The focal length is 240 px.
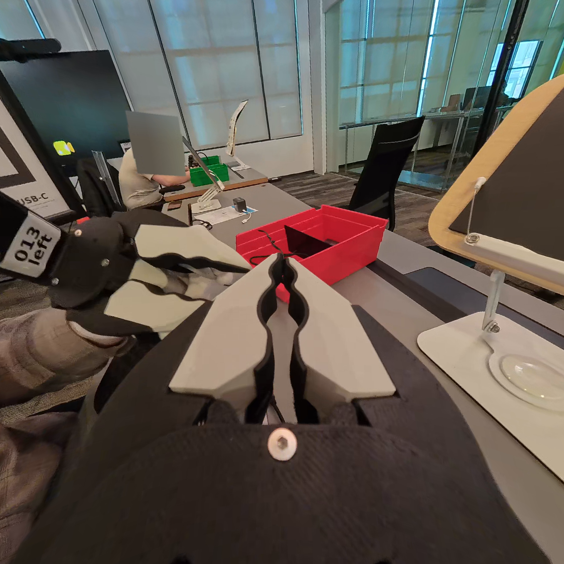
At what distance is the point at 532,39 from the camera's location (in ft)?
11.337

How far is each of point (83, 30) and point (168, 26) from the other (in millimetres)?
1145

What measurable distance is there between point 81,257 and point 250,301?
6.32 inches

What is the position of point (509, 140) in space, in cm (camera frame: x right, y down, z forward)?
(27.6, -17.1, 28.7)

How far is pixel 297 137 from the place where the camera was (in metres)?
4.836

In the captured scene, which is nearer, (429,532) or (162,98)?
(429,532)

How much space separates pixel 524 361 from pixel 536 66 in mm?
6020

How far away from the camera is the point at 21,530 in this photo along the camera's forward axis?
8.11 inches

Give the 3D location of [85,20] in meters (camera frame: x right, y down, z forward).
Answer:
(-2.684, -3.576, 3.239)

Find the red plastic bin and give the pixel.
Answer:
[335, 241]

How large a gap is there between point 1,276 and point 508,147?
3.854 m

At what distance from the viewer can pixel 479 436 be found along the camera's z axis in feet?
0.852

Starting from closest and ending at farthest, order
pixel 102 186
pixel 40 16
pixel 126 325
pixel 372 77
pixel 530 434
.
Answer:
pixel 126 325
pixel 530 434
pixel 102 186
pixel 40 16
pixel 372 77

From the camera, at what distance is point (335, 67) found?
13.698 feet

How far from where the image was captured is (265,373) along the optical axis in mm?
73

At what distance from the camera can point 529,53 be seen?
3.539m

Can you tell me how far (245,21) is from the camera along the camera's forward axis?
378.9 centimetres

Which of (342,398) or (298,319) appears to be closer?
(342,398)
